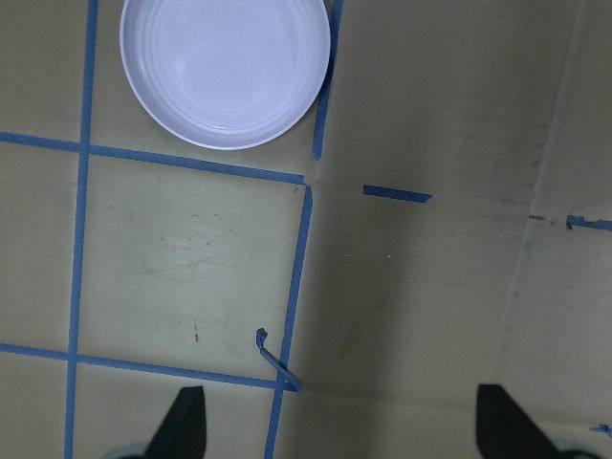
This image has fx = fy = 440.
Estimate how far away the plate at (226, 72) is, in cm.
42.4
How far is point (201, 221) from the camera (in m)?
0.478
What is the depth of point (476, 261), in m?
0.487
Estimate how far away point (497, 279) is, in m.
0.490
